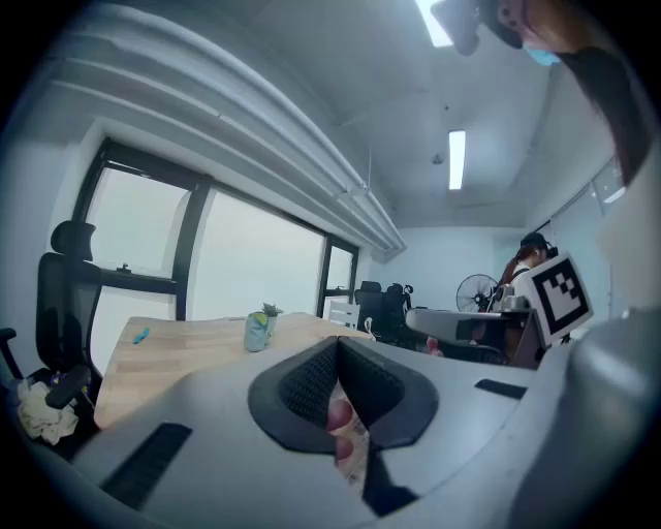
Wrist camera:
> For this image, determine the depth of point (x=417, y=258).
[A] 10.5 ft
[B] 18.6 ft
A
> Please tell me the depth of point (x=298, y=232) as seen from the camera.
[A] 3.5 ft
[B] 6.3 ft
B
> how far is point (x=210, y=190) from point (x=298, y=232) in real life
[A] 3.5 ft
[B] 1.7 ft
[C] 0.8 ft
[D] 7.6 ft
A
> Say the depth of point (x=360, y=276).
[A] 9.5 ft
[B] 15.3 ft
A
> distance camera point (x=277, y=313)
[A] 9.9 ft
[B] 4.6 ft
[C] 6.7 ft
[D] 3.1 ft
D
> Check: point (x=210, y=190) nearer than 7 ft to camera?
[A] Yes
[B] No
A
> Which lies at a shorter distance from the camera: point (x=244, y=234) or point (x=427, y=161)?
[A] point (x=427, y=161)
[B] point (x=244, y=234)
B
